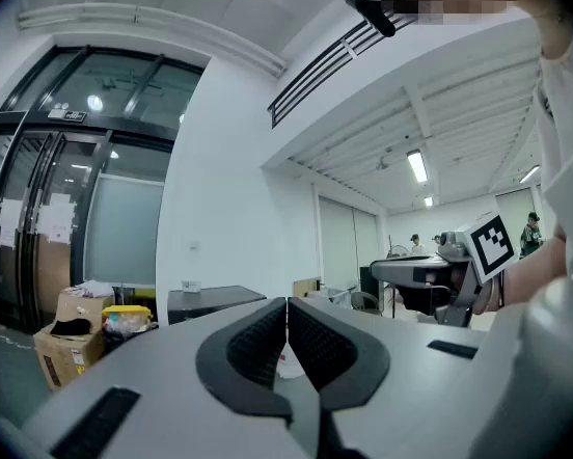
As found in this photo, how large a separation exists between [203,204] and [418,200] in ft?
18.612

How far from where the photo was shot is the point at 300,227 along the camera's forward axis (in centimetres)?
254.3

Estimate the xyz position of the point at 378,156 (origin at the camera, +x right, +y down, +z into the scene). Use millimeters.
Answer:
(1547, -1210, 2245)

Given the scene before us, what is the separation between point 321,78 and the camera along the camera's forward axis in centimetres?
159.5

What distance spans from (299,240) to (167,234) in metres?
1.817

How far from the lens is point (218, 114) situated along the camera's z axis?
1.829m

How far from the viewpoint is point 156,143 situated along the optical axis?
1.579 m

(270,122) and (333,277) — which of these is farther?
(333,277)

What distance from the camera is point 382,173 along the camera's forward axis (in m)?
2.828

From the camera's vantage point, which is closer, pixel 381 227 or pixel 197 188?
pixel 197 188

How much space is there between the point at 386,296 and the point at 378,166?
373.0cm

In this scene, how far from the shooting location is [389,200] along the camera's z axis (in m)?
4.373

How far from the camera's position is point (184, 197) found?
4.936ft

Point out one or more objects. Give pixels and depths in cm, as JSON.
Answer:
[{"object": "dark cabinet", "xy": [212, 303], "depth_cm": 82.9}]

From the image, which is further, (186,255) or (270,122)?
(270,122)

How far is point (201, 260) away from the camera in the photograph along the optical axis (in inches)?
61.45

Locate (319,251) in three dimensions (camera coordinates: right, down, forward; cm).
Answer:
(57.2, 39.5, 270.2)

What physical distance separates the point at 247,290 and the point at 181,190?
1.277 metres
